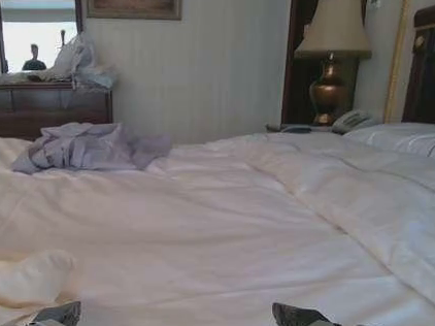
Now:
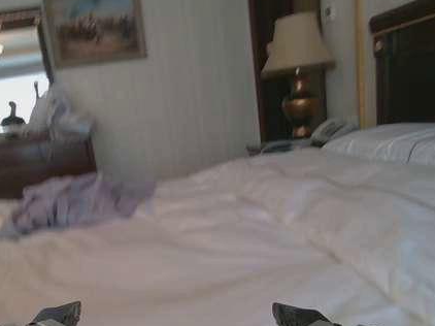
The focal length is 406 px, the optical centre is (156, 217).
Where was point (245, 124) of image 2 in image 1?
[268, 104]
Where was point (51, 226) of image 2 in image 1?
[65, 166]
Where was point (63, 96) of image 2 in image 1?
[90, 46]
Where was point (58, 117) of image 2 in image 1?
[82, 66]
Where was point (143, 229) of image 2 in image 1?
[156, 181]
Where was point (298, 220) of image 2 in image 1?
[309, 192]
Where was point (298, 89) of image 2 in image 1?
[329, 74]
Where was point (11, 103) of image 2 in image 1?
[34, 46]
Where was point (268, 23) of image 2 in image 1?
[312, 2]
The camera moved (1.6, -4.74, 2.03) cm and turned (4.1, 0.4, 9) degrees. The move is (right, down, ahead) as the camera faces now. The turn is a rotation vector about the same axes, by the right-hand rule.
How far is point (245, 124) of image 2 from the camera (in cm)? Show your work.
Match in image 1: (268, 104)
Lens distortion: small
Corrected for the turn = (268, 104) rotated by (-4.1, -0.4, -9) degrees = (247, 119)
Parallax in y = 119 - 124 = -5 px, too small to triangulate
Depth by eye ≈ 378.0 cm
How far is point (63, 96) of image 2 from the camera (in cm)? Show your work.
Match in image 1: (90, 46)
Lens distortion: small
Corrected for the turn = (90, 46) rotated by (-4.1, -0.4, -9) degrees = (66, 91)
Parallax in y = 91 - 96 = -5 px, too small to triangulate
Depth by eye ≈ 314.5 cm
